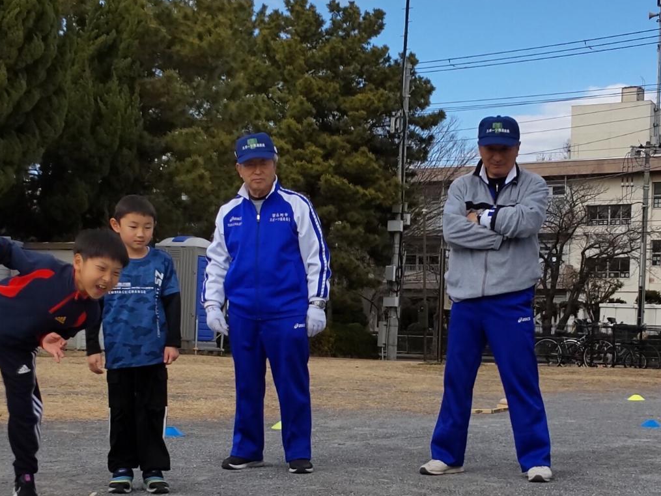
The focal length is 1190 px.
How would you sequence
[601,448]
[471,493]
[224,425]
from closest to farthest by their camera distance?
[471,493]
[601,448]
[224,425]

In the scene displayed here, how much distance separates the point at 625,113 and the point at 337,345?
30023 millimetres

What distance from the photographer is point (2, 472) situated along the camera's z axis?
21.3 feet

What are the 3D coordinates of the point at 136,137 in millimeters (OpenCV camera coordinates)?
(-5034, -2856, 31403)

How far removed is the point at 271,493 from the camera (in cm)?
581

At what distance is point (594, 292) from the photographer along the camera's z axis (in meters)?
42.0

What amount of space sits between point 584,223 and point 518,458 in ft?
122

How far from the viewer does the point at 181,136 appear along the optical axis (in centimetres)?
3170

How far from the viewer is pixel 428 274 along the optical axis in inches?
1797

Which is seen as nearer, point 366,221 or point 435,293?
point 366,221

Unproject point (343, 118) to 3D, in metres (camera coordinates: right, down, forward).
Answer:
(0.39, -3.77, 35.05)

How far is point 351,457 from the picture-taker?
7485 millimetres

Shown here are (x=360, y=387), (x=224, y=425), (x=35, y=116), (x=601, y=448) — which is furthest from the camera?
(x=35, y=116)

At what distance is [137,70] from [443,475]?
90.0 feet

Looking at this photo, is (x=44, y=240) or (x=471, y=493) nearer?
(x=471, y=493)

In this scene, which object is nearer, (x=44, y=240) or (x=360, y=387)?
(x=360, y=387)

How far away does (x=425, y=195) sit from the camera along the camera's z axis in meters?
41.7

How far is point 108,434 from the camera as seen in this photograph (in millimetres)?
8782

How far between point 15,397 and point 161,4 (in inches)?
1239

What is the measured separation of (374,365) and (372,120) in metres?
11.9

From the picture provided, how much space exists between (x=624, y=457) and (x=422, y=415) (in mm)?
3681

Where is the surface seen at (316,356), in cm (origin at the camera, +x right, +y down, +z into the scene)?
(-36, 289, 3160)

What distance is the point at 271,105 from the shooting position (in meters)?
35.8
